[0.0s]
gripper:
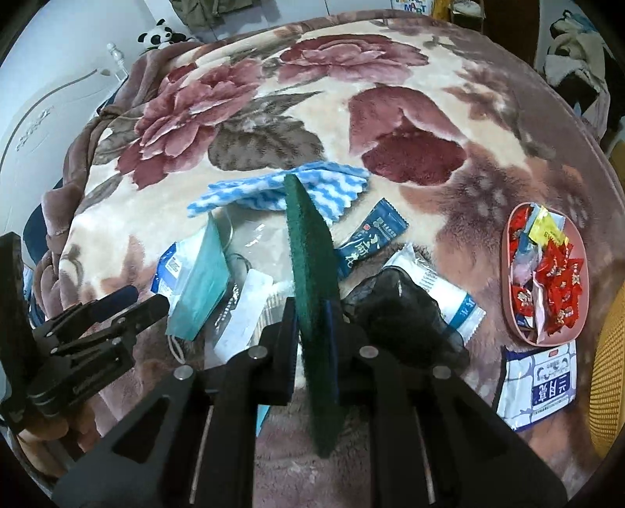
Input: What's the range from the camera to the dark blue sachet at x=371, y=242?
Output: 20.6 cm.
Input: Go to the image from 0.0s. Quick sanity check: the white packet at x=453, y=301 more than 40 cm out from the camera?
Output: No.
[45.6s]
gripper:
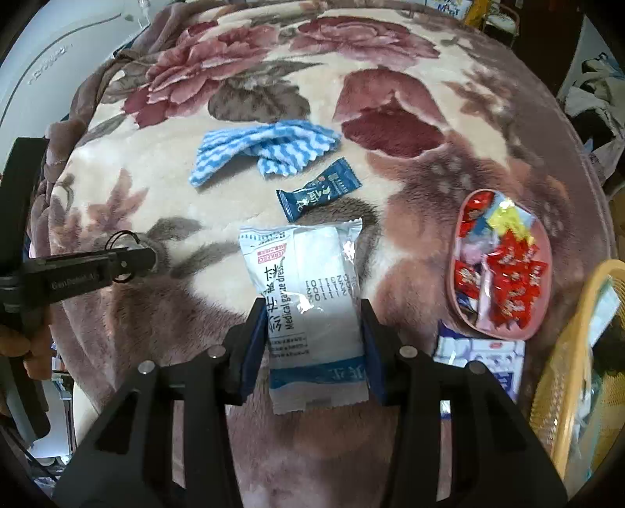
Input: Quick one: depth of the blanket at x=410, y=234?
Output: 20.4 cm.
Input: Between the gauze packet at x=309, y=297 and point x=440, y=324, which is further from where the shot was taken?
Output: Point x=440, y=324.
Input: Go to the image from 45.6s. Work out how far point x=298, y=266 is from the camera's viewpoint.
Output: 11.5 cm.
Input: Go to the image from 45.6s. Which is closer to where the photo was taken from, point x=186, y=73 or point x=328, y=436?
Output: Point x=328, y=436.
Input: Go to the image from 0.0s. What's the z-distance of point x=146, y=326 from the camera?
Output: 14.2 cm.
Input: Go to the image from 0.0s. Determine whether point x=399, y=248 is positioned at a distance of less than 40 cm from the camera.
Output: Yes.
